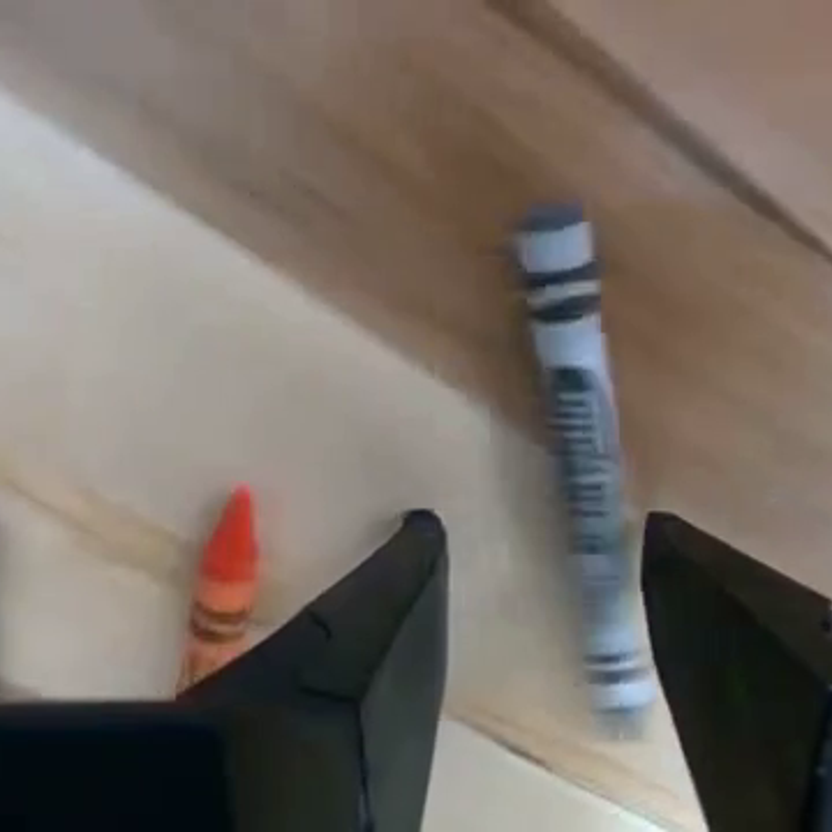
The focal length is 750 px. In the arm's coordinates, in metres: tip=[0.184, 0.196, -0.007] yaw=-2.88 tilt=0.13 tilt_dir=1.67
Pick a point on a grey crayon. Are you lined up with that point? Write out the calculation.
Grey crayon: at (576, 484)
Where the gripper would land: (558, 525)
Error right in the picture: about 0.003 m
Error up in the picture: about 0.007 m
Picture right, in the arm's axes = (cos(yaw), sin(yaw)) = (cos(-2.88), sin(-2.88)) = (-0.966, -0.259)
Picture up, in the arm's axes = (-sin(yaw), cos(yaw)) = (0.259, -0.966)
Move = error right * picture right + error up * picture up = 0.003 * (-0.966, -0.259) + 0.007 * (0.259, -0.966) = (-0.001, -0.008) m
New position = tip + move = (0.184, 0.196) + (-0.001, -0.008) = (0.183, 0.188) m
Length of the move = sqrt((-0.001)^2 + (-0.008)^2) = 0.008 m
Lined up (within 0.02 m)? 0.008 < 0.02, so yes
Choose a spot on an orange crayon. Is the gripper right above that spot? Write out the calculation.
Orange crayon: at (225, 588)
Where the gripper would land: (558, 525)
Error right in the picture: about -0.048 m
Error up in the picture: about -0.007 m
Picture right, in the arm's axes = (cos(yaw), sin(yaw)) = (cos(-2.88), sin(-2.88)) = (-0.966, -0.259)
Picture up, in the arm's axes = (-sin(yaw), cos(yaw)) = (0.259, -0.966)
Move = error right * picture right + error up * picture up = -0.048 * (-0.966, -0.259) + (-0.007) * (0.259, -0.966) = (0.045, 0.019) m
New position = tip + move = (0.184, 0.196) + (0.045, 0.019) = (0.229, 0.215) m
Length of the move = sqrt(0.045^2 + 0.019^2) = 0.049 m
Lined up (within 0.02 m)? 0.049 >= 0.02, so no
